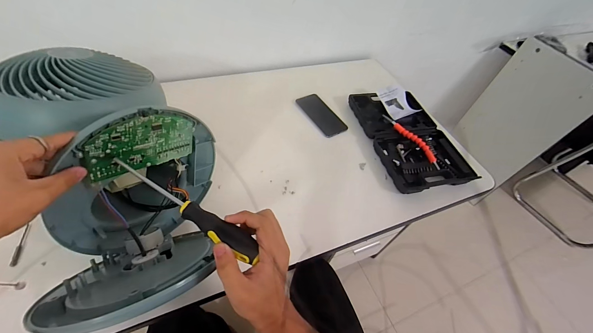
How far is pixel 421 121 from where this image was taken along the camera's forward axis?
74.4 centimetres

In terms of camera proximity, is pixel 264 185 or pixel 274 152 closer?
pixel 264 185

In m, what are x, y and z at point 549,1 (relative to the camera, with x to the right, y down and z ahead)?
(0.929, -0.605, 0.971)

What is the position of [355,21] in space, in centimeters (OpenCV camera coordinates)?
(20.1, -49.2, 89.4)

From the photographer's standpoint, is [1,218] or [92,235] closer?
[1,218]

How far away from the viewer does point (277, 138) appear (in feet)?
2.201

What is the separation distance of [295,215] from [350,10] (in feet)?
2.420

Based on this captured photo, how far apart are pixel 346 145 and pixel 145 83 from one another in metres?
0.454

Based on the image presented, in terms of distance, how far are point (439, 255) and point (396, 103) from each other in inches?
31.74

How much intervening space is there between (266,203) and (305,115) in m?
0.292

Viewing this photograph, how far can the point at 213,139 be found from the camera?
0.466m

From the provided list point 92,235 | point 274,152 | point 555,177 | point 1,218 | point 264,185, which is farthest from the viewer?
point 555,177

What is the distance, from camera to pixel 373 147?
0.671 meters

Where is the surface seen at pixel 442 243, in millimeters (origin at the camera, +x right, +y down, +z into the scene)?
(657, 347, 1194)

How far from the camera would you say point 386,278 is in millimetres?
1138

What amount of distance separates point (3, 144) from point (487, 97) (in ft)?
5.185

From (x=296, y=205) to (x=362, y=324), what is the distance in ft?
2.900

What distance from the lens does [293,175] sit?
601 mm

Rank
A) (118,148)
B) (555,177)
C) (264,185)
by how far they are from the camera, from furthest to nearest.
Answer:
(555,177) > (264,185) > (118,148)

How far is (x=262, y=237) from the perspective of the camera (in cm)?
29.6

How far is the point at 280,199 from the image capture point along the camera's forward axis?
564 mm

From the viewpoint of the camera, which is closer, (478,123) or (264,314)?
(264,314)

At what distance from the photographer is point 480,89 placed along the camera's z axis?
4.085ft
